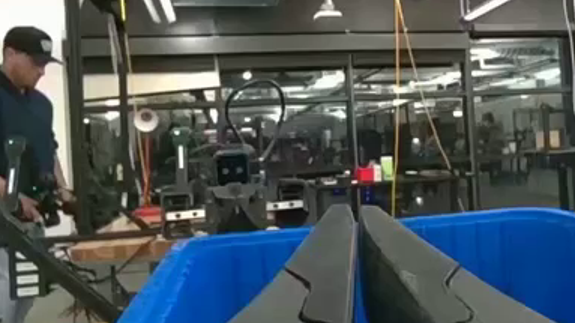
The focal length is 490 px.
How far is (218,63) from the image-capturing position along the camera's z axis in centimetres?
507.5

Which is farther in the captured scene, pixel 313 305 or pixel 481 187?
pixel 481 187

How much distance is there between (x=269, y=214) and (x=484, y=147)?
15.969ft

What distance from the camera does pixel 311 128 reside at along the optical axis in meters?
5.039

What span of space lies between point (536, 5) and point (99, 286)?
5032 mm

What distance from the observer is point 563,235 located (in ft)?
1.705

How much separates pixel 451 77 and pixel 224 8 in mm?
2462

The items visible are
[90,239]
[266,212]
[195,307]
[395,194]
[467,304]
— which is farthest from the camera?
[395,194]

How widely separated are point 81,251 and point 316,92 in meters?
3.669

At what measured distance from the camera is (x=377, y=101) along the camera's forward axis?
5.028 m

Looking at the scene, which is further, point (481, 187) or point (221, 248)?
point (481, 187)

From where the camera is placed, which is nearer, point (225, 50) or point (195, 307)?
point (195, 307)

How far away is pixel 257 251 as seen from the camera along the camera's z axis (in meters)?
0.559

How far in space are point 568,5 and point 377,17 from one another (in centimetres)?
202.1

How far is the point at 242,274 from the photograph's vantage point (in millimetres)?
557

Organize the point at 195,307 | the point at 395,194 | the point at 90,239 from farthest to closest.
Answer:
1. the point at 395,194
2. the point at 90,239
3. the point at 195,307

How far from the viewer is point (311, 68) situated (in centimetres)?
510.0

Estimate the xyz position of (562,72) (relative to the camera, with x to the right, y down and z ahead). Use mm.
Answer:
(2940, -946, 4998)

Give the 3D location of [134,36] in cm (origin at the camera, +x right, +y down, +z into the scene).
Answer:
(-152.9, -125.5, 495.4)

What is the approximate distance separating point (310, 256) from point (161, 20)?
444.6cm

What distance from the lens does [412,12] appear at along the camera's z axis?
504.3 centimetres

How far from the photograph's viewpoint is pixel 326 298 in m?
0.066

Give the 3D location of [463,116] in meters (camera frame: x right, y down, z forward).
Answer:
(1.834, -0.471, 4.977)
